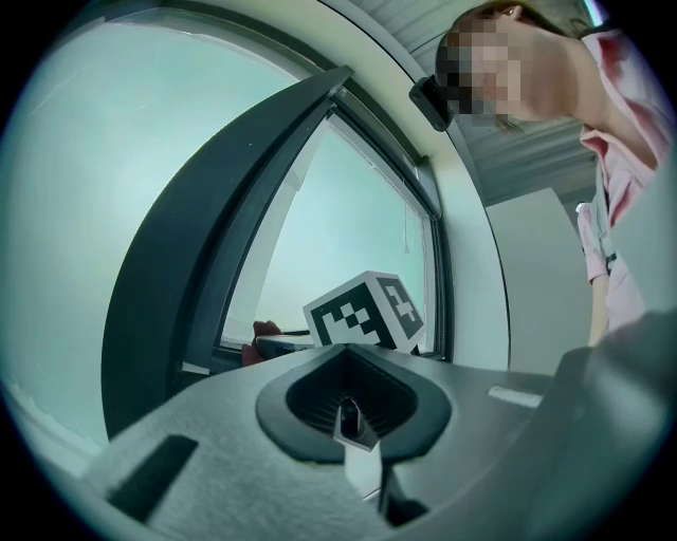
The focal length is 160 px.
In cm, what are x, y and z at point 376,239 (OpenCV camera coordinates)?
(11.7, -9.7, 53.7)

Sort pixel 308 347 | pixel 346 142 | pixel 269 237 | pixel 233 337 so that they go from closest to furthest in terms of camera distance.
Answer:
pixel 308 347
pixel 233 337
pixel 269 237
pixel 346 142

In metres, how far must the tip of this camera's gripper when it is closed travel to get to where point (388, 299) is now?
0.04

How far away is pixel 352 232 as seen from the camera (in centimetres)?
46.5

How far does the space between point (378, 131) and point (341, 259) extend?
0.58 meters

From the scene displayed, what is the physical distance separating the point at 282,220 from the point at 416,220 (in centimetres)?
75.8

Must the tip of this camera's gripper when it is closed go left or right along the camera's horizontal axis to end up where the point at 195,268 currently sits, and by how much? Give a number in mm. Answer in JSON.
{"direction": "left", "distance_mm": 161}

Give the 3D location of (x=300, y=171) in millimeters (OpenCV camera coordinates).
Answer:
(-107, -253, 379)

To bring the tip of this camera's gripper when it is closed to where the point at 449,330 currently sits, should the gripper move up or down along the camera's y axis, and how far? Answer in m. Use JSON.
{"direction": "down", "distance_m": 0.240}

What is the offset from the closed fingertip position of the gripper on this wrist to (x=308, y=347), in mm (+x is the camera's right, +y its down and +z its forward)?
(-37, 16, 19)

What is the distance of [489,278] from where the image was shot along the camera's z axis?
600mm

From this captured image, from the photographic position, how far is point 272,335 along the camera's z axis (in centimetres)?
19.5

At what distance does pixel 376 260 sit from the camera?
513 millimetres

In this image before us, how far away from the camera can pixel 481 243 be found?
26.35 inches

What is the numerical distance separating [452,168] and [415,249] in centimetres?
80.7

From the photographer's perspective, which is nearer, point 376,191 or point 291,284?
point 291,284

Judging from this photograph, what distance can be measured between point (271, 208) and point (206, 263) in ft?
0.65

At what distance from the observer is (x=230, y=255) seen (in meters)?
0.18

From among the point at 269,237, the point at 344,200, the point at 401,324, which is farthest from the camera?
the point at 344,200

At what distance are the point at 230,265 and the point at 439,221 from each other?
1021 mm

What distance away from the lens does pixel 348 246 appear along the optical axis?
0.44m

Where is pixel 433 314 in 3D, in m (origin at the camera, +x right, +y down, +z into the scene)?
(0.430, 0.221, 0.681)

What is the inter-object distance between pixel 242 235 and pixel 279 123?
0.738 feet

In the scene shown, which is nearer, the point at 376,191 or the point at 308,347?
the point at 308,347

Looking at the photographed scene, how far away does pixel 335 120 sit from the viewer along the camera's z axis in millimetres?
477

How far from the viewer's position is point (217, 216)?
15.1 cm

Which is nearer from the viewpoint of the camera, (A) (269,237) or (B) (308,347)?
(B) (308,347)
